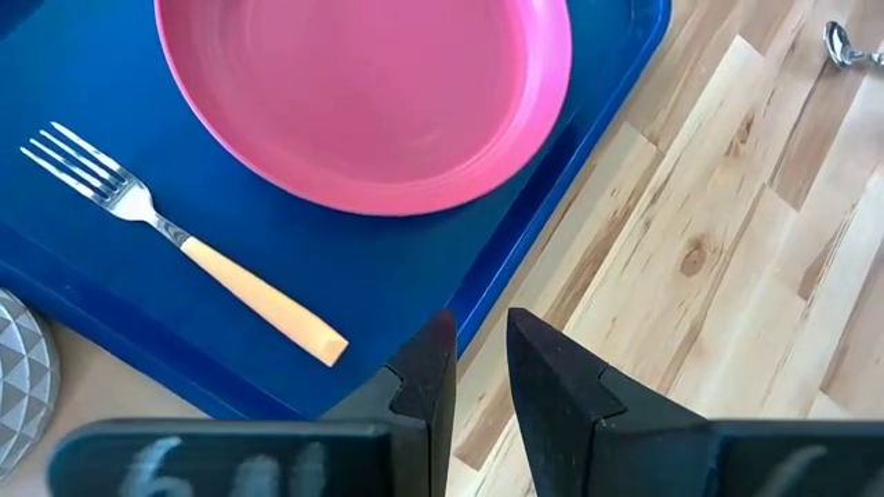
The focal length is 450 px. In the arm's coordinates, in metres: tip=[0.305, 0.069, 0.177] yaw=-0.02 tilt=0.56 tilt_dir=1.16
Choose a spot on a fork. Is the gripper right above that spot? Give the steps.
Fork: at (180, 242)
Where the gripper would land: (396, 328)
Gap right in the picture ~ -0.128 m
Gap up in the picture ~ 0.048 m
Picture right, in the arm's axes = (cos(yaw), sin(yaw)) = (cos(-0.02), sin(-0.02)) = (1.000, -0.020)
Picture up, in the arm's axes = (-sin(yaw), cos(yaw)) = (0.020, 1.000)
Move = gap right * picture right + gap up * picture up = -0.128 * (1.000, -0.020) + 0.048 * (0.020, 1.000) = (-0.127, 0.051) m
New position = tip + move = (0.305, 0.069) + (-0.127, 0.051) = (0.178, 0.120) m
Length of the move = sqrt((-0.127)**2 + 0.051**2) = 0.137 m
Lined up (within 0.02 m)? 0.137 >= 0.02, so no
